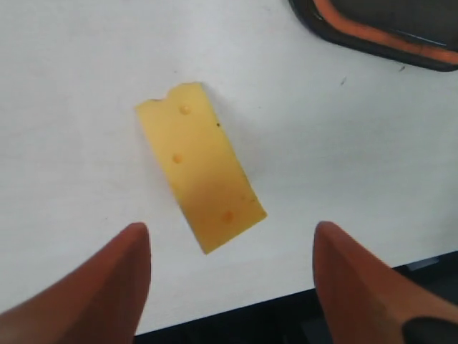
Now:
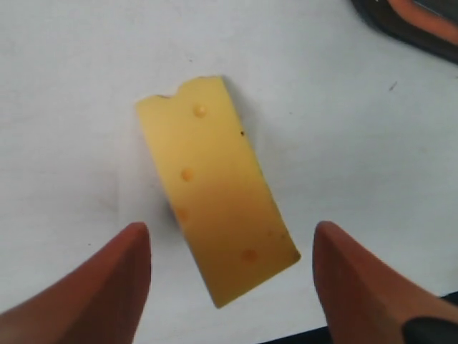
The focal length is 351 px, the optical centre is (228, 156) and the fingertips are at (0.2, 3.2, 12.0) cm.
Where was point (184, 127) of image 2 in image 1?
[172, 121]
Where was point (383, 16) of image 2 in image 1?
[322, 28]
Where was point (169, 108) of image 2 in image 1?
[161, 109]
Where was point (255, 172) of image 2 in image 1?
[229, 153]
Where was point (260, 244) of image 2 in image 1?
[235, 206]
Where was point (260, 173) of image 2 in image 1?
[233, 154]
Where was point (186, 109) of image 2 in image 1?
[174, 108]
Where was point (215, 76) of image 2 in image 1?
[195, 82]
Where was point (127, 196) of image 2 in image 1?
[133, 177]
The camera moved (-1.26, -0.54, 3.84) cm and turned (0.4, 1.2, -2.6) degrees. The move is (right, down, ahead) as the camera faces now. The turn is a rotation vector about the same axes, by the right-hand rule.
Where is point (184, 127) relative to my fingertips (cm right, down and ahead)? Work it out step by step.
In image 1: (172, 121)
Lens distortion: small
Corrected for the turn = (172, 121) rotated by (-0.4, -1.2, 2.6) degrees = (166, 121)
Parallax in x = 166 - 184 = -18 px
Pixels from centre = 166 - 228 = -62 px
Depth = (focal length * move right - pixels from centre * move ahead) / parallax = (351 * (-1.26) - (-62) * 3.84) / (-18) = (-442.26 - (-238.08)) / (-18) = -204.18 / (-18) = 11.3 cm
Right of the camera = (x - centre x) * depth / focal length = (184 - 228) * 11.3 / 351 = -1.4 cm
Down from the camera = (y - centre y) * depth / focal length = (127 - 156) * 11.3 / 351 = -0.9 cm
From the fingertips = (right, down, depth) - fingertips = (-1.4, -0.9, 11.3) - (0.2, 3.2, 12.0) = (-1.6, -4.1, -0.7) cm
Would the fingertips close on that exact spot? no
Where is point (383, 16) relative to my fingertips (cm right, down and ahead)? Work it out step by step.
In image 1: (322, 28)
Lens distortion: small
Corrected for the turn = (322, 28) rotated by (-0.4, -1.2, 2.6) degrees = (320, 36)
Parallax in x = 320 - 383 = -63 px
Pixels from centre = 320 - 228 = 92 px
Depth = (focal length * move right - pixels from centre * move ahead) / parallax = (351 * (-1.26) - 92 * 3.84) / (-63) = (-442.26 - 353.28) / (-63) = -795.54 / (-63) = 12.6 cm
Right of the camera = (x - centre x) * depth / focal length = (383 - 228) * 12.6 / 351 = 5.6 cm
Down from the camera = (y - centre y) * depth / focal length = (16 - 156) * 12.6 / 351 = -5.0 cm
From the fingertips = (right, down, depth) - fingertips = (5.6, -5.0, 12.6) - (0.2, 3.2, 12.0) = (5.4, -8.2, 0.6) cm
Would the fingertips close on that exact spot? no
